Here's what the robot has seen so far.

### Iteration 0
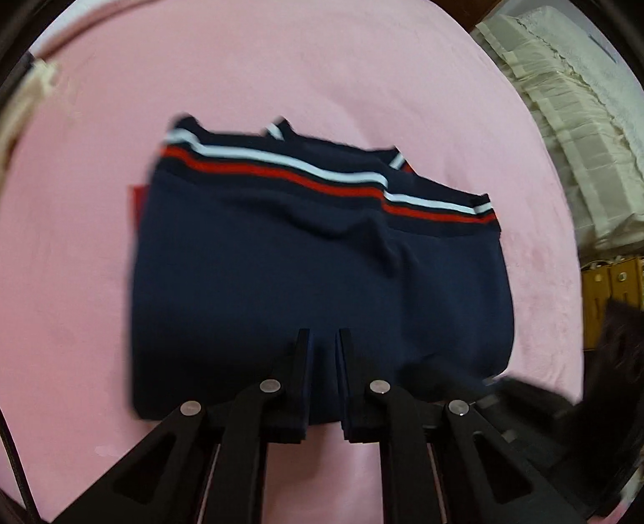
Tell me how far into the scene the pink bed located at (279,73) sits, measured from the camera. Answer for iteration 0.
Measured from the camera, the pink bed located at (279,73) is 202 millimetres away.
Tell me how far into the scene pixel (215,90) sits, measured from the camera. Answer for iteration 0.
The range from the camera to pixel (215,90) is 177 millimetres.

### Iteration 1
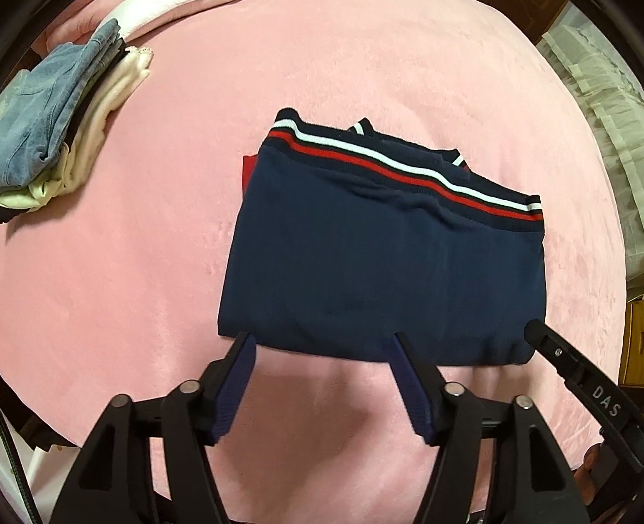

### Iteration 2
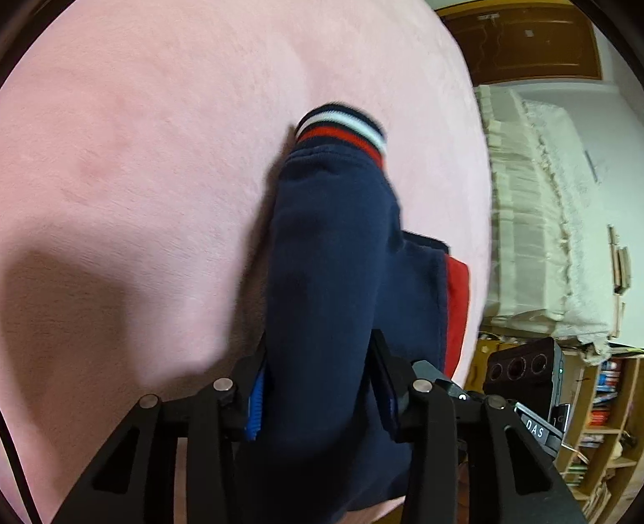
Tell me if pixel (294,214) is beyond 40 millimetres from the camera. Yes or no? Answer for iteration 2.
Yes.
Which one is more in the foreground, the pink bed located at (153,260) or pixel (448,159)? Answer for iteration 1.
The pink bed located at (153,260) and pixel (448,159) differ in depth, and the closer of them is the pink bed located at (153,260).
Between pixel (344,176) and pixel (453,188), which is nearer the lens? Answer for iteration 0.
Between pixel (453,188) and pixel (344,176), the one closer to the camera is pixel (344,176).
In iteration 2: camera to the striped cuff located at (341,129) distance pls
The estimated depth of the striped cuff located at (341,129) from the camera is 110 millimetres.
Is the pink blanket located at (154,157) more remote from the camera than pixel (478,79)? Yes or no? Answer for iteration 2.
No.
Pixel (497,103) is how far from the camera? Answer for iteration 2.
Pixel (497,103) sits 1088 millimetres from the camera.
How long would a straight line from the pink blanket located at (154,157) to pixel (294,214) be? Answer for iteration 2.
The distance separating the pink blanket located at (154,157) and pixel (294,214) is roughly 60 millimetres.
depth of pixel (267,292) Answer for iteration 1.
Measured from the camera, pixel (267,292) is 181 millimetres away.
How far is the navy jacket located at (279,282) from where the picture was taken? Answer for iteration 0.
The distance between the lens and the navy jacket located at (279,282) is 145 millimetres.
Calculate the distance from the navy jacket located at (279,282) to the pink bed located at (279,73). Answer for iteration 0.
The 3D distance between the navy jacket located at (279,282) and the pink bed located at (279,73) comes to 208 millimetres.
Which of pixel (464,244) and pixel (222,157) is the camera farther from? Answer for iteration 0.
Of the pair pixel (464,244) and pixel (222,157), the one farther out is pixel (464,244).
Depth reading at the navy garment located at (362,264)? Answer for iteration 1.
The distance between the lens and the navy garment located at (362,264) is 196 millimetres.
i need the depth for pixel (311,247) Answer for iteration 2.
In camera coordinates, pixel (311,247) has a depth of 92 millimetres.
